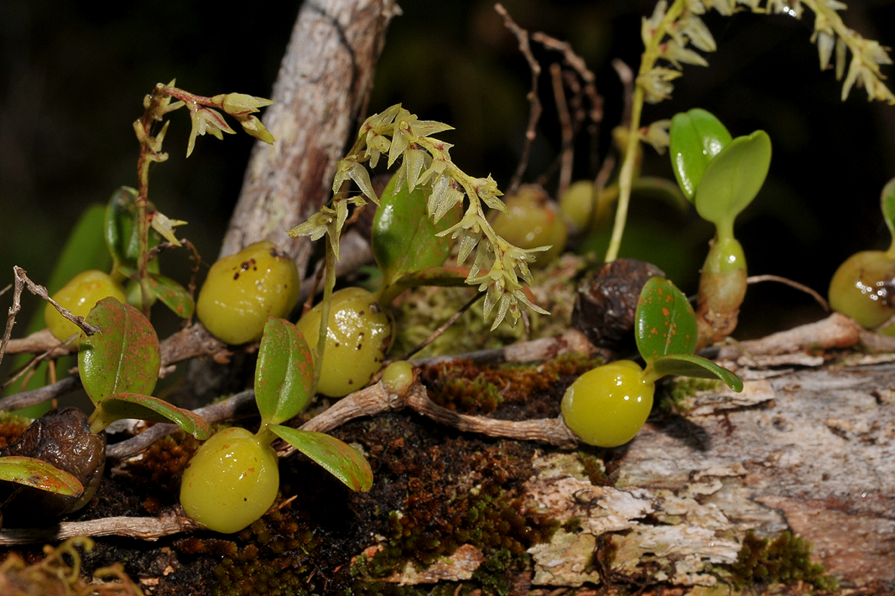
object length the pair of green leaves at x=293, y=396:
0.7in
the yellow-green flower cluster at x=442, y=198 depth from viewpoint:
3.1in
